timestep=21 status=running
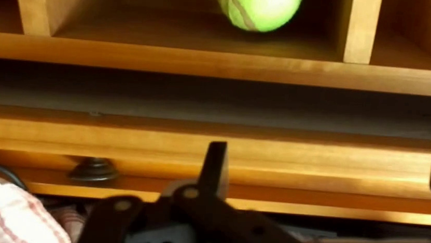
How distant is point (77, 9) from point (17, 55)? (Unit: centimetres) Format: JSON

{"result_cm": 5.5}

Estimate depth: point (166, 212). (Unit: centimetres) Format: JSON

{"result_cm": 11.6}

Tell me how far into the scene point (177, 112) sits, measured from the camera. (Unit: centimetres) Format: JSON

{"result_cm": 27.8}

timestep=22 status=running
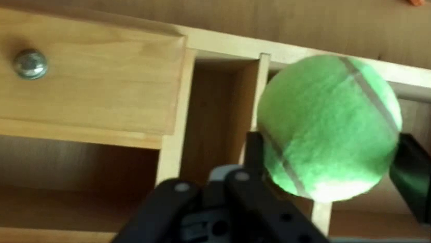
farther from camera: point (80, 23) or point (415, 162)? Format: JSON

{"result": "point (80, 23)"}

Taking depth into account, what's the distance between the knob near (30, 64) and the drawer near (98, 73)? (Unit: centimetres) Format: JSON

{"result_cm": 4.6}

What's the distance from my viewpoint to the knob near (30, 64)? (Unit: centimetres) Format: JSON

{"result_cm": 28.2}

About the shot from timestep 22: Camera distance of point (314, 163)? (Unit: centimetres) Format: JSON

{"result_cm": 14.3}

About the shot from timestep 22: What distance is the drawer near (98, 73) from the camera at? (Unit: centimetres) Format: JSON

{"result_cm": 30.8}

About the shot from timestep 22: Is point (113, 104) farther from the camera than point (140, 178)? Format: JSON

{"result": false}

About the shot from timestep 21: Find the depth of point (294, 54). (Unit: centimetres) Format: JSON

{"result_cm": 26.4}

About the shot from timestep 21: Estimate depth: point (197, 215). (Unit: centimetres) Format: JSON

{"result_cm": 10.5}

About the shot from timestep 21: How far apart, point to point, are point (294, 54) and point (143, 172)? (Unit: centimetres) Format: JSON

{"result_cm": 13.0}

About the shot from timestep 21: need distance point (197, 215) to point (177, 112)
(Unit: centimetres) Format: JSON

{"result_cm": 17.7}

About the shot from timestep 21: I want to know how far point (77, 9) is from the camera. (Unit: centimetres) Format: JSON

{"result_cm": 29.7}

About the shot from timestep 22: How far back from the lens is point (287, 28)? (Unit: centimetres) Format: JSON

{"result_cm": 48.0}

